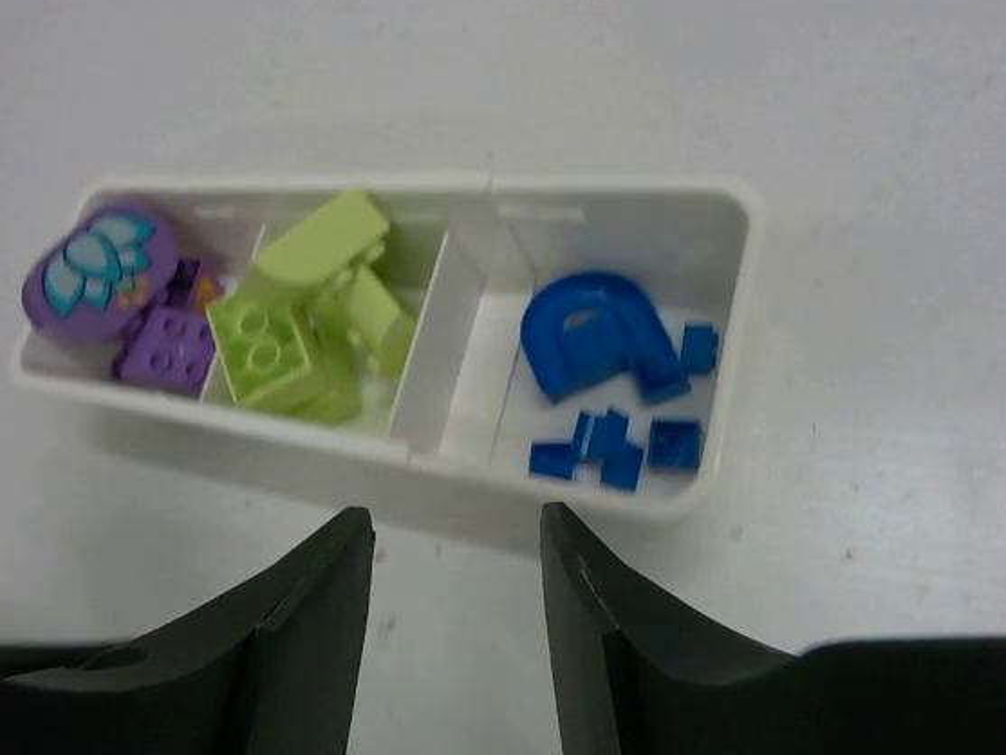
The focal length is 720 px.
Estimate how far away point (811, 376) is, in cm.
23.3
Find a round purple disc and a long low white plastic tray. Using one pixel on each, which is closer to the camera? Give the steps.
Round purple disc: at (112, 264), depth ≈ 28.6 cm
Long low white plastic tray: at (479, 241), depth ≈ 25.8 cm
Comparison: 25.8 < 28.6
Closer: long low white plastic tray
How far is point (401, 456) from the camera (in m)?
0.209
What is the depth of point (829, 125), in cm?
25.6
